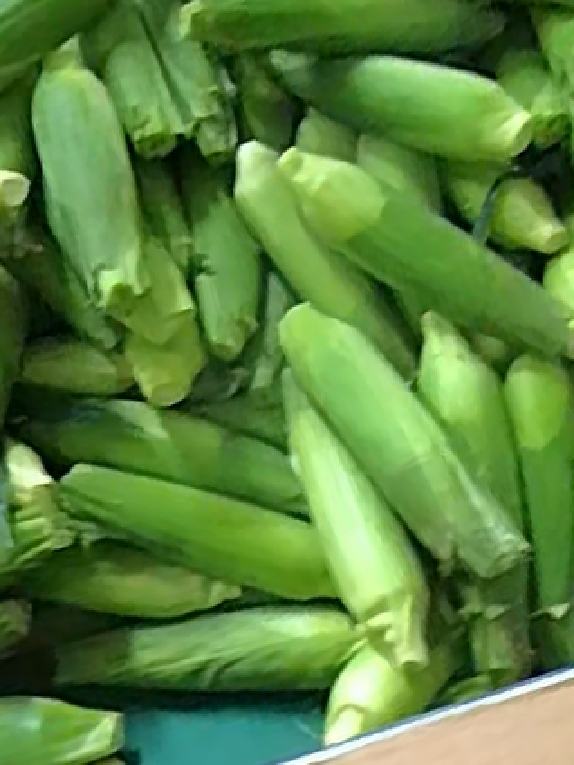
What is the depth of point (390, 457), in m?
0.639
